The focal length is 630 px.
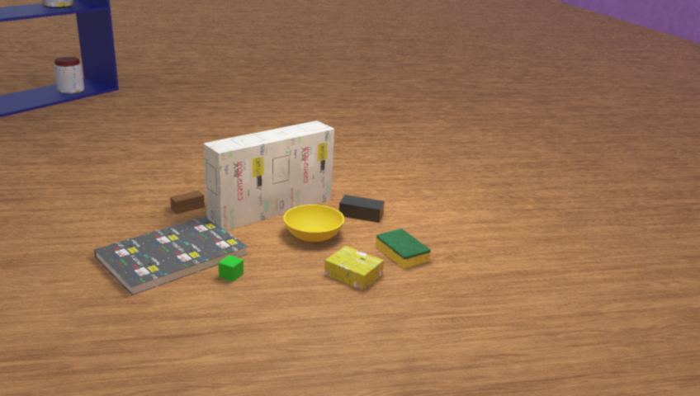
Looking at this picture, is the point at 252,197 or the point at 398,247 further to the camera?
the point at 252,197

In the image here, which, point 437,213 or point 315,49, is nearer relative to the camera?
point 437,213

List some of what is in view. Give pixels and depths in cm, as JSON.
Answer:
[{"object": "sponge", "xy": [403, 248], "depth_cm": 117.2}, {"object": "box", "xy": [267, 173], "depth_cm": 126.5}, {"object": "block", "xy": [187, 202], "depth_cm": 131.1}]

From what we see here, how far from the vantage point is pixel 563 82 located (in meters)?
2.515

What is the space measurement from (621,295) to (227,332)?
68.8 centimetres

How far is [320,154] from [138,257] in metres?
0.433

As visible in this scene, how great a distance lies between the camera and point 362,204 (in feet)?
4.347

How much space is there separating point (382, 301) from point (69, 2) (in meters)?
1.471

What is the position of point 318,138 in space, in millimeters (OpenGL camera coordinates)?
(-67, 125, -1316)

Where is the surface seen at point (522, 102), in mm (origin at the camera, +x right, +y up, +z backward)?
(610, 337, -2219)

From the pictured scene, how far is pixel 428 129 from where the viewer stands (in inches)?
74.71

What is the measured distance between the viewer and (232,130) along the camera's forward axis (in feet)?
5.868

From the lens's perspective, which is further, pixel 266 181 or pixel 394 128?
pixel 394 128

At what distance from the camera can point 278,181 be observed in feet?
4.233

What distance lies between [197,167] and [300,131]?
359 millimetres

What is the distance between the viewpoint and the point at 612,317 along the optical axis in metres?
1.054

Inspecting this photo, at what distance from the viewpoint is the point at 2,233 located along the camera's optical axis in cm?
119.4

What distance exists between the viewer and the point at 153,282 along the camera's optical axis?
3.463 feet
